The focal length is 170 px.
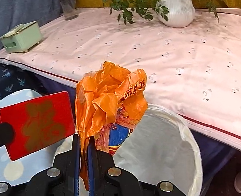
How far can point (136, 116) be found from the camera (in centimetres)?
15.0

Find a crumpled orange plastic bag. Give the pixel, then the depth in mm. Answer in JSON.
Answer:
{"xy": [109, 101], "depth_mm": 118}

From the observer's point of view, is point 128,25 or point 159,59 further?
point 128,25

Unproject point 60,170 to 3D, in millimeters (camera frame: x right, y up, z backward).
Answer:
(-29, -37, -75)

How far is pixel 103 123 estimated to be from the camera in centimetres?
11.4

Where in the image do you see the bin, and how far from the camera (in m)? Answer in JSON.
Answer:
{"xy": [164, 146], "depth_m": 0.347}

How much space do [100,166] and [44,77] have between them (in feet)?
1.625

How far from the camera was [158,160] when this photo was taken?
38.5 cm

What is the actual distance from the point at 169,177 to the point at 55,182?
36.5cm

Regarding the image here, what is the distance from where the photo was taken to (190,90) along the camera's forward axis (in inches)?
12.62

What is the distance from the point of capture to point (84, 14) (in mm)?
1030

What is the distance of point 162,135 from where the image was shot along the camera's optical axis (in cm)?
33.2

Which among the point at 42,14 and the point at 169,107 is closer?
the point at 169,107

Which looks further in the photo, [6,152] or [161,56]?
[161,56]

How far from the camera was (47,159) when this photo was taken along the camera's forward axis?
289 millimetres

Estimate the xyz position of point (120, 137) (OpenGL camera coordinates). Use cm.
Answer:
(0.0, -3.4, -14.5)

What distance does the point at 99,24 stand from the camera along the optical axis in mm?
744

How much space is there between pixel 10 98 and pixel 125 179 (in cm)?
54.7

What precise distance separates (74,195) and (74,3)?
123.1 cm
